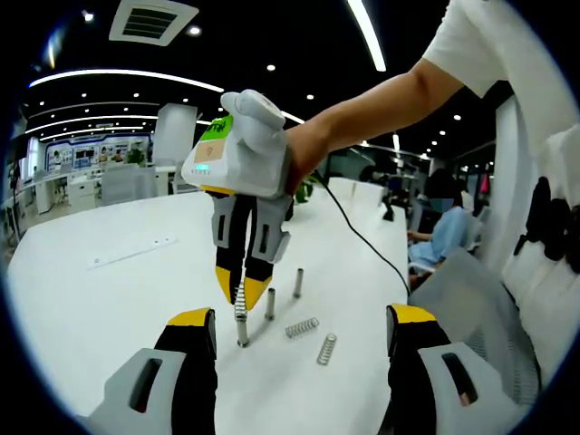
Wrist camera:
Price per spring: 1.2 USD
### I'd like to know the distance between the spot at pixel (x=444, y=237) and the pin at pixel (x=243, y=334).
1.177 m

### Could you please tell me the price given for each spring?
The price given for each spring is 1.2 USD.

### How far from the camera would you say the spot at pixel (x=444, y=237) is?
0.901 m

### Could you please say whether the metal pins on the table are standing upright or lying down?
The metal pins are standing upright.

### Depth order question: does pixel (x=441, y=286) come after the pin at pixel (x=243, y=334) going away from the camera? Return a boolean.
True

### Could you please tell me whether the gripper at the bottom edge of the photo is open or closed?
It is open.

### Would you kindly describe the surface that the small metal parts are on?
They are on a smooth white tabletop.

